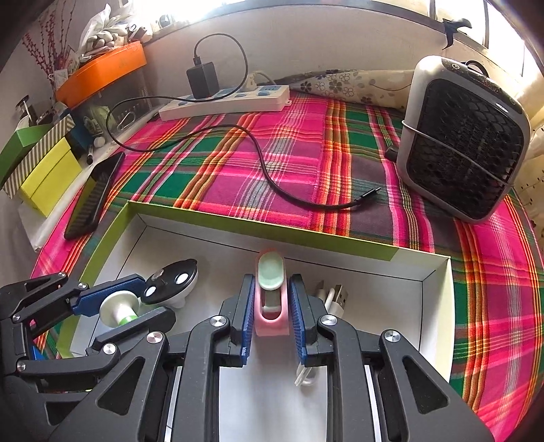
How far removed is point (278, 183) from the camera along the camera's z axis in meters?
0.188

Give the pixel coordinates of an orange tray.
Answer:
[102,71]

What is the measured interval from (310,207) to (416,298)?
0.356ft

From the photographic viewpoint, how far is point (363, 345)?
0.218 feet

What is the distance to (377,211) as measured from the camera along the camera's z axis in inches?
6.24

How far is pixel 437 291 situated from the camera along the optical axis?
3.67 inches

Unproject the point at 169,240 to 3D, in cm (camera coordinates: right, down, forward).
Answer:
(-8.5, 1.1, 16.2)

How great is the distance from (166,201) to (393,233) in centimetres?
21.0

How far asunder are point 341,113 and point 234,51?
272mm

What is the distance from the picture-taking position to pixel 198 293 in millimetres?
133

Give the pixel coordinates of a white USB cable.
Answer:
[334,296]

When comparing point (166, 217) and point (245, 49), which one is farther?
point (245, 49)

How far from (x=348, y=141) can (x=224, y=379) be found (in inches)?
10.36

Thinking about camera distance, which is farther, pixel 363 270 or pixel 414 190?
pixel 414 190

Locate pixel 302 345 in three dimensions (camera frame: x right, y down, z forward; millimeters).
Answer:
(12, 45, 70)

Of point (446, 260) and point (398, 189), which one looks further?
point (398, 189)

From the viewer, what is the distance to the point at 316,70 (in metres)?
0.316

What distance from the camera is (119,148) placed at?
0.319m

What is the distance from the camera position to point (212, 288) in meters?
0.134
